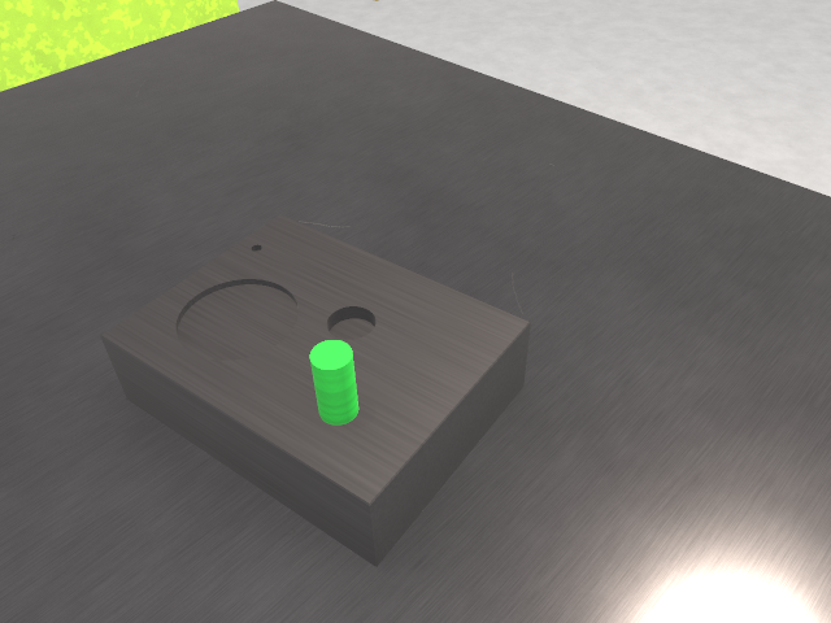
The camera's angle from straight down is 48 degrees.
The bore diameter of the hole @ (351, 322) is 20 millimetres.
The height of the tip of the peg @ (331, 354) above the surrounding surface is 28 millimetres.
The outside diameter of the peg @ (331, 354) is 14 millimetres.
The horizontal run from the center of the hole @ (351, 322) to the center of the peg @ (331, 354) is 47 millimetres.
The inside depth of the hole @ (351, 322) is 7 millimetres.
